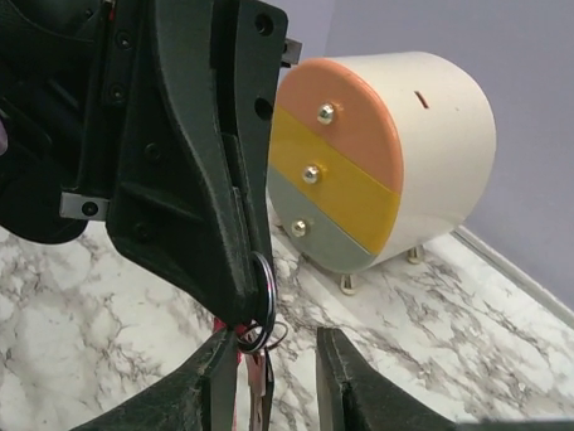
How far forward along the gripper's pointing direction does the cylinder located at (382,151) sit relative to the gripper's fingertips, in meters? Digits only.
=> 0.319
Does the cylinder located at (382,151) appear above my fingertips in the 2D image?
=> yes
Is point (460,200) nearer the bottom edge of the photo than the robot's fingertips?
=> no
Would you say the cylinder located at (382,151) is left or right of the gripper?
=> right
